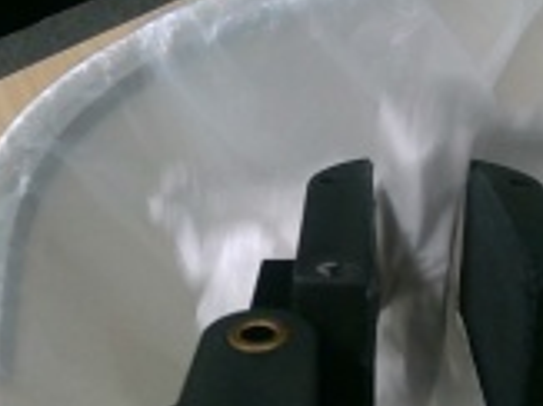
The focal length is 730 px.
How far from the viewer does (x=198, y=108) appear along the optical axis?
200 millimetres

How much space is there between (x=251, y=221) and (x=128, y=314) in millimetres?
43

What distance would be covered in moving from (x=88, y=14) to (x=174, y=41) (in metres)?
1.244

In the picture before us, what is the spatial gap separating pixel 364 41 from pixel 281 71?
25 mm

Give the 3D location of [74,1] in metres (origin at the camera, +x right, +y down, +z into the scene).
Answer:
(-0.352, -0.366, 1.333)

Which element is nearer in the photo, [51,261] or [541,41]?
[51,261]

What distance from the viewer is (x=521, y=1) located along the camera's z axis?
200mm

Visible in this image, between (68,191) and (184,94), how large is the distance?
0.128 feet

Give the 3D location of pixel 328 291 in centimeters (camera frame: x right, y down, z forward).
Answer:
(0.6, 0.9, 7.5)

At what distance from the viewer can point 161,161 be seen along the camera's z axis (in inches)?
7.99

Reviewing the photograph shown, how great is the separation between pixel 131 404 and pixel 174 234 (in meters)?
0.048

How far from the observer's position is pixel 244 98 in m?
0.202

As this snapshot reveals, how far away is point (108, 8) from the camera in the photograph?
4.455 feet

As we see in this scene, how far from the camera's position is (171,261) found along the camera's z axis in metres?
0.214

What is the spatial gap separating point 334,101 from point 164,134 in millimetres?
49

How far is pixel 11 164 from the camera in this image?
176 mm

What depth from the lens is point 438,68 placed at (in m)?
0.206

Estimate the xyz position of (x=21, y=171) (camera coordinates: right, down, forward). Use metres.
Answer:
(-0.058, -0.008, 0.177)

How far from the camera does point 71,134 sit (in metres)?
0.186
